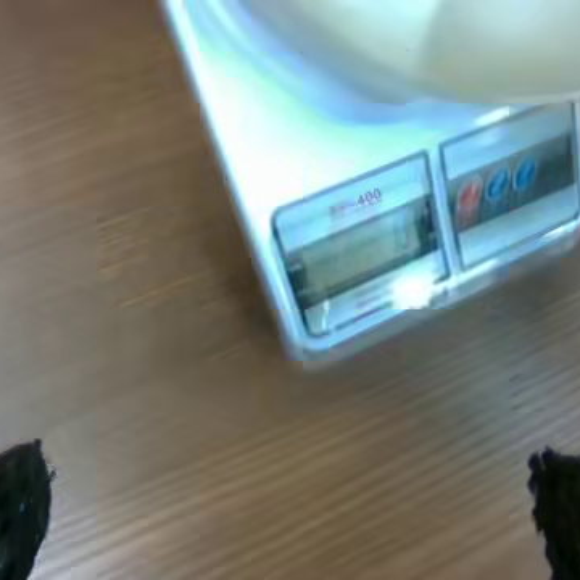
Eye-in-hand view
How far in front of the end effector tip, along its axis, is the scale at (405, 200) (mm)? Just the number.
129
Does the hand's line of travel pass the scale at a distance of 29 mm or less? True or false?
false
